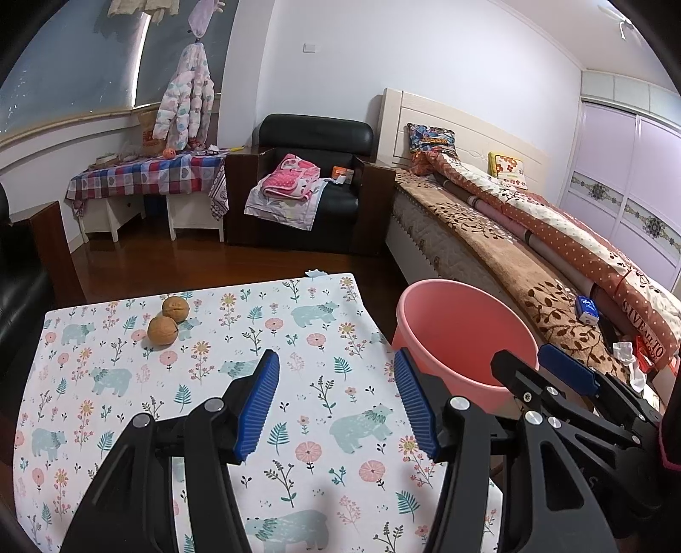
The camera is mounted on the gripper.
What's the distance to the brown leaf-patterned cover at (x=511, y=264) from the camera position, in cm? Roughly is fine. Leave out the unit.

59

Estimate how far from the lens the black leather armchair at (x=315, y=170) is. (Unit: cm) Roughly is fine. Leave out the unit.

145

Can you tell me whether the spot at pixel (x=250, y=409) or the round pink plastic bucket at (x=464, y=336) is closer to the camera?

spot at pixel (x=250, y=409)

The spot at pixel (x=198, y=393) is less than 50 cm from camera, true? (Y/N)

Y

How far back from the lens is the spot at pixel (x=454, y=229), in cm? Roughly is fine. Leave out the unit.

80

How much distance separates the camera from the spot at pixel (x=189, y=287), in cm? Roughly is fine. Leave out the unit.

111

